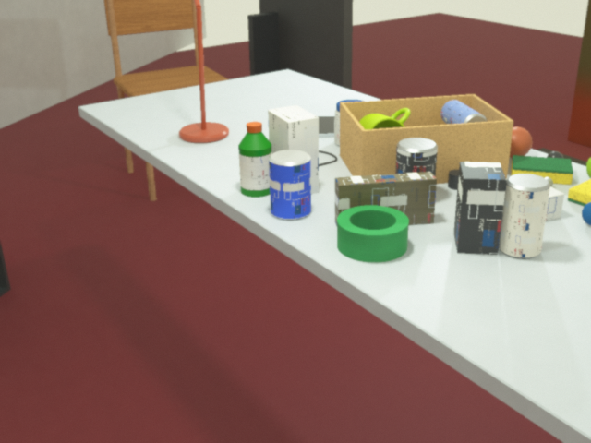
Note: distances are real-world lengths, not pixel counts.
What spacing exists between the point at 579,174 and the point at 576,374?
69.0 cm

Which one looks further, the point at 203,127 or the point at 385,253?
the point at 203,127

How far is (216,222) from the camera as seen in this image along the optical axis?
9.462ft

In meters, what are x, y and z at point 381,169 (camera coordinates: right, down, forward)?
(0.167, -0.101, 1.393)

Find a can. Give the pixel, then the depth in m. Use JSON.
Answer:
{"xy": [290, 185], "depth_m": 1.249}

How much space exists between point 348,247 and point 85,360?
119.9 centimetres

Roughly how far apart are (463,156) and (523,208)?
330 millimetres

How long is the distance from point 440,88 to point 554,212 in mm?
3581

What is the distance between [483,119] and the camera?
56.00 inches

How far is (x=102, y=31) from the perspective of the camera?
4907mm

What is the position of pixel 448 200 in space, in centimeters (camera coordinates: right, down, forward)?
(28.7, -3.9, 135.0)

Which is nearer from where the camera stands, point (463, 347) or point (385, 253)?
point (463, 347)

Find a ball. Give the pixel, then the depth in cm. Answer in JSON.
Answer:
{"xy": [520, 142], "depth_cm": 150.6}

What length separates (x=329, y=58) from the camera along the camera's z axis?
3407 millimetres

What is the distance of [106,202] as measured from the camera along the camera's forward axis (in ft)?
10.140

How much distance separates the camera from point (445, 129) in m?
1.379

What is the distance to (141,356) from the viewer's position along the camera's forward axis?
6.793 ft

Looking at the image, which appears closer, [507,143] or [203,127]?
[507,143]

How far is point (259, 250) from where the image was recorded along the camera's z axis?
2.659 metres
